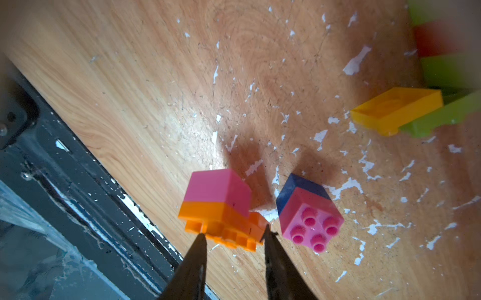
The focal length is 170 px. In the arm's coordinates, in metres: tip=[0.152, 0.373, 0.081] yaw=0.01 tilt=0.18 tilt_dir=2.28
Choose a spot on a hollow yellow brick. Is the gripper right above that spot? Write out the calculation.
Hollow yellow brick: at (395, 110)
Spot straight below the gripper: (245, 181)
Error right in the picture ≈ 0.087 m
Error up in the picture ≈ 0.067 m
Picture right, in the arm's axes = (cos(yaw), sin(yaw)) = (cos(0.01), sin(0.01)) = (1.000, 0.010)
Picture up, in the arm's axes = (-sin(yaw), cos(yaw)) = (-0.010, 1.000)
Move = error right * picture right + error up * picture up = 0.087 * (1.000, 0.010) + 0.067 * (-0.010, 1.000) = (0.086, 0.068) m
New position = tip + move = (0.152, 0.373) + (0.086, 0.068) = (0.238, 0.441) m
Distance to move = sqrt(0.086^2 + 0.068^2) = 0.110 m
Lined up (within 0.02 m)? 0.110 >= 0.02, so no
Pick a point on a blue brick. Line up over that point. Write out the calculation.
Blue brick: at (302, 184)
Spot straight below the gripper: (245, 181)
Error right in the picture ≈ 0.047 m
Error up in the picture ≈ 0.009 m
Picture right, in the arm's axes = (cos(yaw), sin(yaw)) = (cos(0.01), sin(0.01)) = (1.000, 0.010)
Picture up, in the arm's axes = (-sin(yaw), cos(yaw)) = (-0.010, 1.000)
Move = error right * picture right + error up * picture up = 0.047 * (1.000, 0.010) + 0.009 * (-0.010, 1.000) = (0.047, 0.009) m
New position = tip + move = (0.152, 0.373) + (0.047, 0.009) = (0.199, 0.382) m
Distance to move = sqrt(0.047^2 + 0.009^2) = 0.048 m
Lined up already (within 0.02 m)? 0.048 >= 0.02, so no
